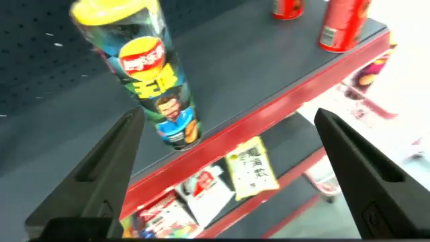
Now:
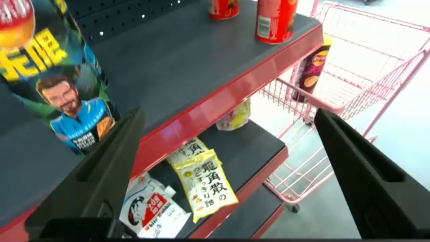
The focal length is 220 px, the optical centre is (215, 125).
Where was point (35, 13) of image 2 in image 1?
[165, 55]
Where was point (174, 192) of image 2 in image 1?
[221, 171]
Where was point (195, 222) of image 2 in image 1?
[237, 200]
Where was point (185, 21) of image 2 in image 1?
[249, 20]
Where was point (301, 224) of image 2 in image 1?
[334, 215]
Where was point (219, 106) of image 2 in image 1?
[278, 111]
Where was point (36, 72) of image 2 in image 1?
[159, 93]
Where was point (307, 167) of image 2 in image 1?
hidden
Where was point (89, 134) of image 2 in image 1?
[180, 133]
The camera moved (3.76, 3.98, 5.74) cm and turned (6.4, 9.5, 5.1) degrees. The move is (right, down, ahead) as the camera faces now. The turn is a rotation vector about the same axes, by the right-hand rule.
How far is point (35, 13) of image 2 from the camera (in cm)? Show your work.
Same point in image 1: (165, 55)
Lens distortion: small
Without the rotation = (165, 55) rotated by (-6.4, -9.5, -5.1) degrees = (122, 85)
Disparity in x = 122 - 35 = 87 px
Pixels from centre = 122 - 215 = -93 px
Depth = (focal length × move right - pixels from centre × move ahead) / disparity = (220 × 3.76 - (-93) × 5.74) / 87 = (827.2 - (-533.82)) / 87 = 1361.02 / 87 = 15.6 cm
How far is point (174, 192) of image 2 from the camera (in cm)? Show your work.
Same point in image 1: (221, 171)
Lens distortion: small
Without the rotation = (221, 171) rotated by (-6.4, -9.5, -5.1) degrees = (189, 199)
Disparity in x = 189 - 174 = 15 px
Pixels from centre = 189 - 215 = -26 px
Depth = (focal length × move right - pixels from centre × move ahead) / disparity = (220 × 3.76 - (-26) × 5.74) / 15 = (827.2 - (-149.24)) / 15 = 976.44 / 15 = 65.1 cm
